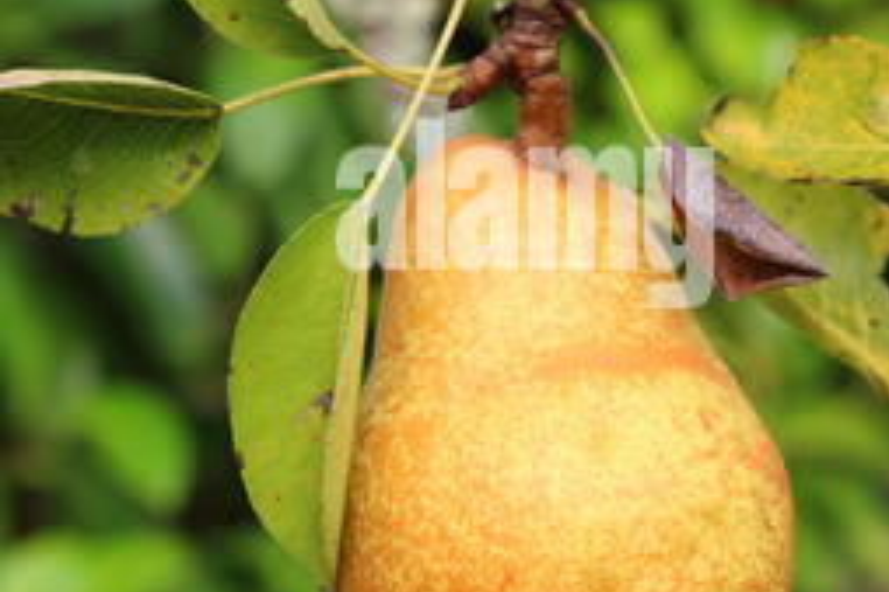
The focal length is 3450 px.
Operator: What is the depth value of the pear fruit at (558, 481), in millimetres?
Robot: 497 millimetres
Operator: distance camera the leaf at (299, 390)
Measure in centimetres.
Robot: 51.5 centimetres
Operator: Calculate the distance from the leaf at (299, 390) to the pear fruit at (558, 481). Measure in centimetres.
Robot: 4.4 centimetres
